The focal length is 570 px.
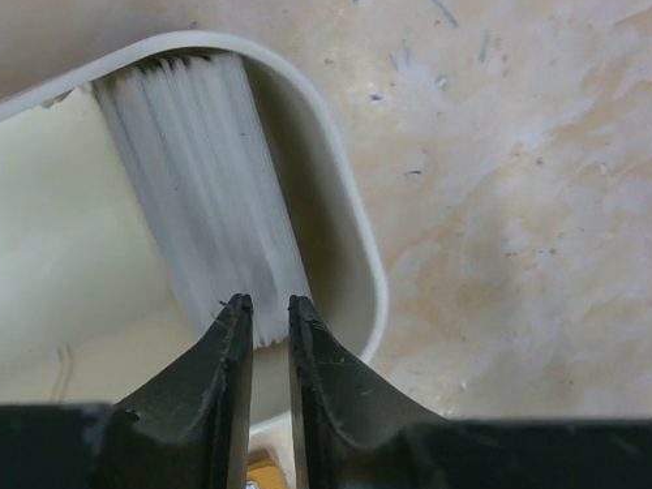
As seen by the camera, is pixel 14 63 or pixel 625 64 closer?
pixel 14 63

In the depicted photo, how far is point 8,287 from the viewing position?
197 millimetres

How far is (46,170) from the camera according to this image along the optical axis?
0.611ft

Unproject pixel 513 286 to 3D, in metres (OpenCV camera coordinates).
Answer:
(0.082, 0.018, 0.258)

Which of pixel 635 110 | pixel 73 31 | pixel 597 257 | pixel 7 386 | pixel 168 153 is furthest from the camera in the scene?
pixel 597 257

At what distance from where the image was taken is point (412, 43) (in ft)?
0.672

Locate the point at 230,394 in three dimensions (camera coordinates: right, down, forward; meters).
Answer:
(-0.015, 0.023, 0.087)

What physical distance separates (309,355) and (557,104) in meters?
0.175

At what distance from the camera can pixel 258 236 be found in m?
0.164

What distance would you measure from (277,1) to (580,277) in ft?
0.591

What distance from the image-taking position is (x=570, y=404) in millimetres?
296

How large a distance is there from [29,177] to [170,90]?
74mm

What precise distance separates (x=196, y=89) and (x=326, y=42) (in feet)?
0.215

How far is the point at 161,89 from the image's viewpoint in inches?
5.79

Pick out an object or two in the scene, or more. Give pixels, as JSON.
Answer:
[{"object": "white tray", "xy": [352, 239]}]

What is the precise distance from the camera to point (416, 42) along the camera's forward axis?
205 millimetres

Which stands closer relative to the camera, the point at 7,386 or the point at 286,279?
the point at 286,279

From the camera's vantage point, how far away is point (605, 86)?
231 mm
